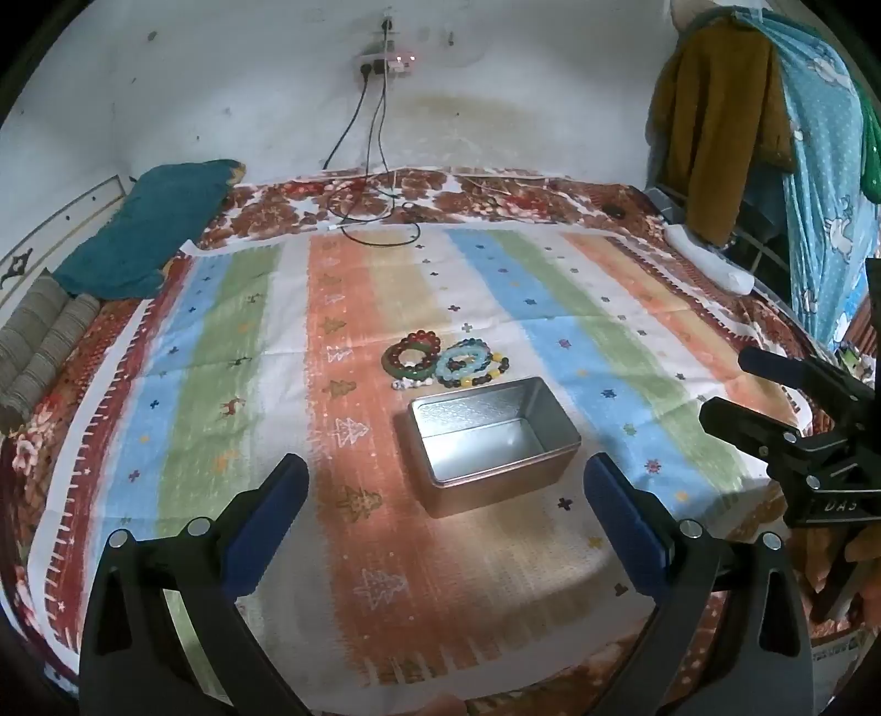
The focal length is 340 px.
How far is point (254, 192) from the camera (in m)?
0.821
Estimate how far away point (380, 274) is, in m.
0.589
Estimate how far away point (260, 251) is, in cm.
63.5
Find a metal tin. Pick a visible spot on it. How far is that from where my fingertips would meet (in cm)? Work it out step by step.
Where the fingertips would meet: at (445, 451), depth: about 13.1 cm
Metal tin: at (482, 446), depth: about 34.1 cm
Ahead = object depth - fingertip depth = 34.1 - 13.1 = 21.0 cm
Right of the fingertips: about 3.7 cm
Down from the fingertips: about 5.1 cm
Total distance = sqrt(ahead^2 + right^2 + down^2) = sqrt(21.0^2 + 3.7^2 + 5.1^2) = 21.9 cm
